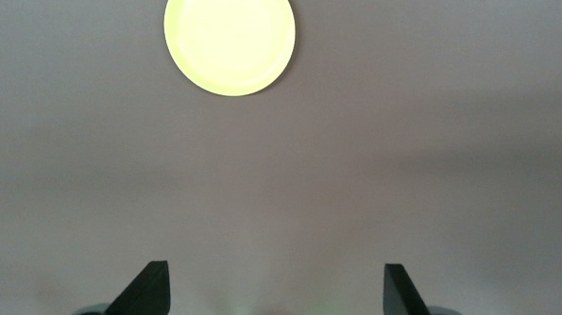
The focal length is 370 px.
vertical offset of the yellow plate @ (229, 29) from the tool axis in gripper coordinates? 18 cm up
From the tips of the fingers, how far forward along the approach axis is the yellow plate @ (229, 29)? about 39 cm
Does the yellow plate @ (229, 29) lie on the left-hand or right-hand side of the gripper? left
